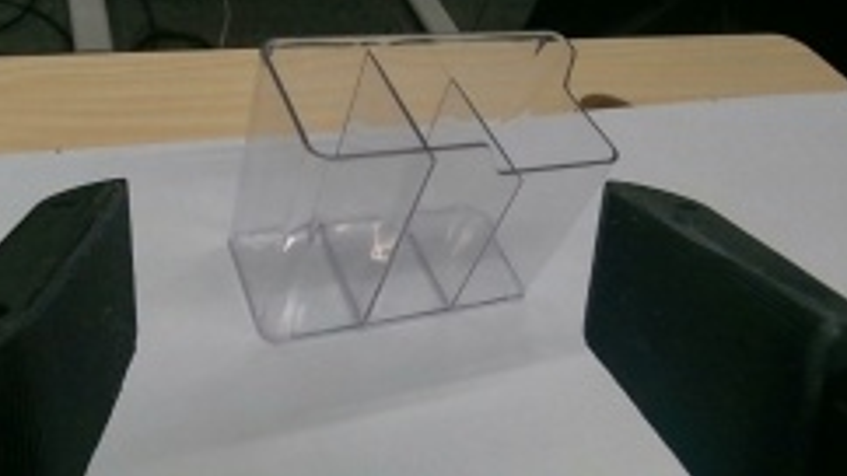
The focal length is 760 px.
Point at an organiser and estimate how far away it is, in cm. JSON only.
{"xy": [432, 155], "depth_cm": 25.0}
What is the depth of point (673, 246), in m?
0.092
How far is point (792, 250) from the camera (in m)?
0.407
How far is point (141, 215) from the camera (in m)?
0.335
